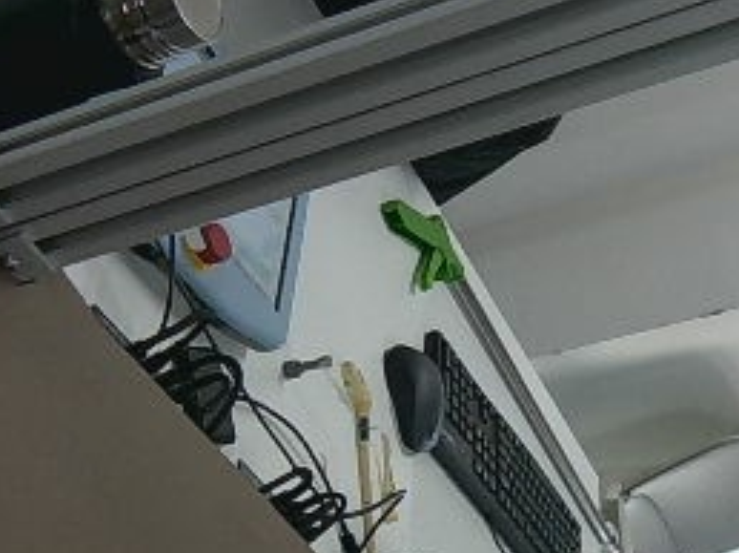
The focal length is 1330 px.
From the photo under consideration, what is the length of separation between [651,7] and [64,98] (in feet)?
0.931

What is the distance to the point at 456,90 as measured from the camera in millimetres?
554

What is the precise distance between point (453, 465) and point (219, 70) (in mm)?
851

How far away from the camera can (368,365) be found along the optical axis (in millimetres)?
1260

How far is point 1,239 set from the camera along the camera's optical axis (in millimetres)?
632

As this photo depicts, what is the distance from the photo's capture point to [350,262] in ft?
4.236

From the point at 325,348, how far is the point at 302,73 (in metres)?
0.652

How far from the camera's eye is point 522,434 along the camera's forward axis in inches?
63.89

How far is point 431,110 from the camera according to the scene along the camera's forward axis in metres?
0.562

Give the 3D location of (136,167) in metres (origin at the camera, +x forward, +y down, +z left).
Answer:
(0.595, -0.045, 0.099)

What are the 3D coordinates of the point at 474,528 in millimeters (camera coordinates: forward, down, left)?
(1395, 267, -110)

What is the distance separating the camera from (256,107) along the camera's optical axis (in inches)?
22.51

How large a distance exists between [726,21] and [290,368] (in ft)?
2.131

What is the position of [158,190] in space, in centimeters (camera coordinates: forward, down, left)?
(60.4, -3.6, 9.1)

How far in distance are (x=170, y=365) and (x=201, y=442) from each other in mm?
104

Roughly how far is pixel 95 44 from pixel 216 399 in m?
0.275

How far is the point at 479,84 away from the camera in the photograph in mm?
550

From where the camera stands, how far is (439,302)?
148.2 cm
